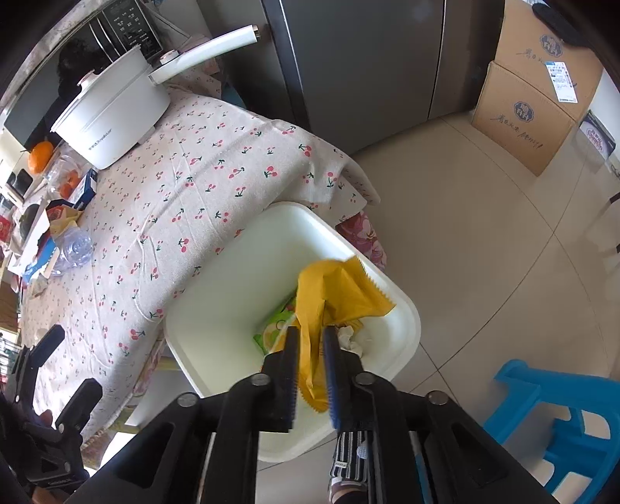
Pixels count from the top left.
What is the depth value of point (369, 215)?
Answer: Estimated at 53.7 cm.
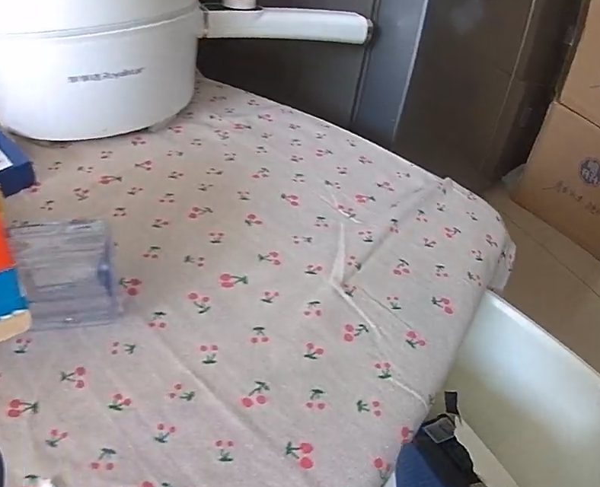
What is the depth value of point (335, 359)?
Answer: Estimated at 26.6 cm.
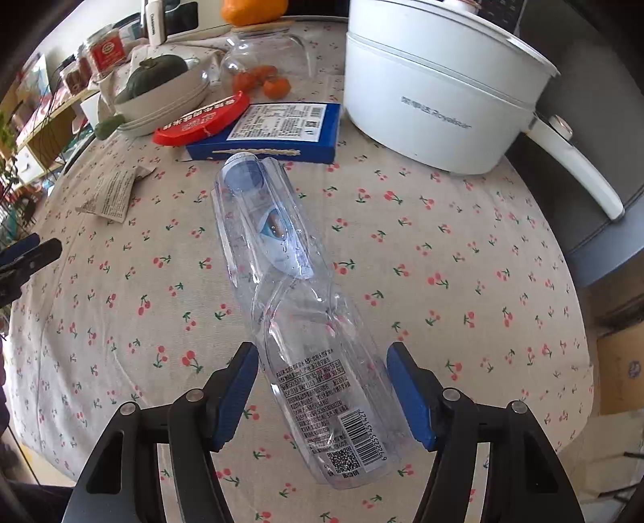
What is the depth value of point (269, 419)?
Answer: Estimated at 14.0 cm.
